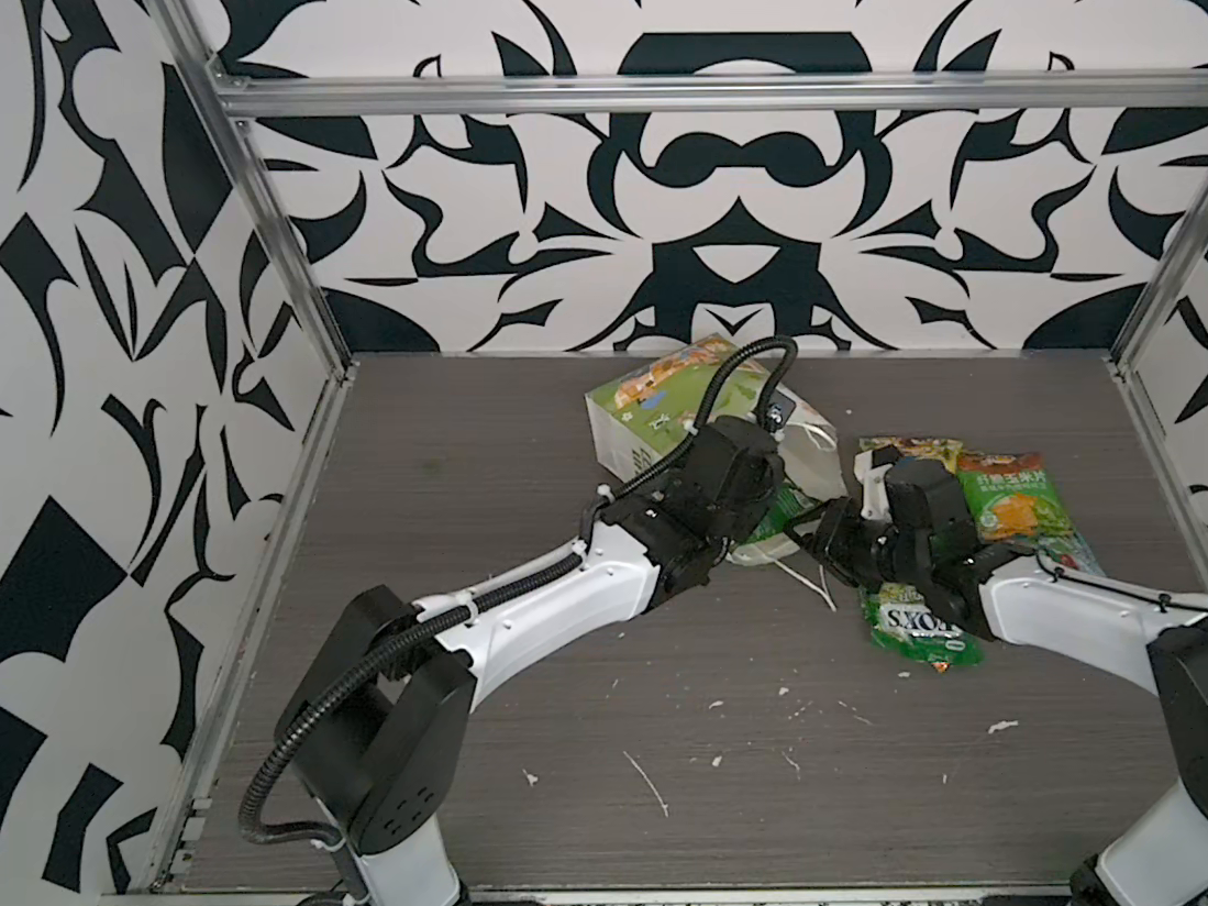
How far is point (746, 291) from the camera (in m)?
1.181
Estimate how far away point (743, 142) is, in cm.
102.4
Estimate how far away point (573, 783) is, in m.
0.852
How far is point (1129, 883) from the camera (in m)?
0.632
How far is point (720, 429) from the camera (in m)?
0.670
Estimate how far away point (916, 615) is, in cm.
93.4
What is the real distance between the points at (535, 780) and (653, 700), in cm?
14.5
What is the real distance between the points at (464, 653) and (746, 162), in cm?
74.9
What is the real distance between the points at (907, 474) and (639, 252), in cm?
56.5
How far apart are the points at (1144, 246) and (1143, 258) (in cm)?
2.1
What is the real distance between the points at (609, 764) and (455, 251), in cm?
70.4
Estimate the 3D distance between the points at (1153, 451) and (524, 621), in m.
1.009
